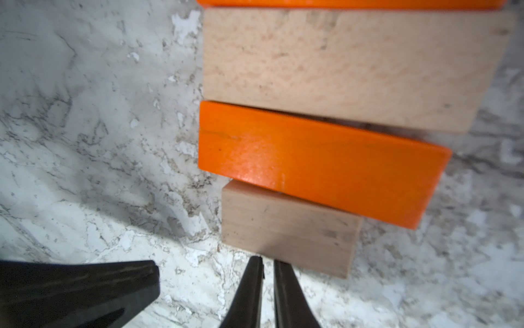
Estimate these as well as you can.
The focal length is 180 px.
**what's the in-plane offset to the orange bar at x=320, y=165 from the tool tip's line**
To line the gripper up with the orange bar at x=320, y=165, it should move 0.020 m to the right and 0.057 m up.

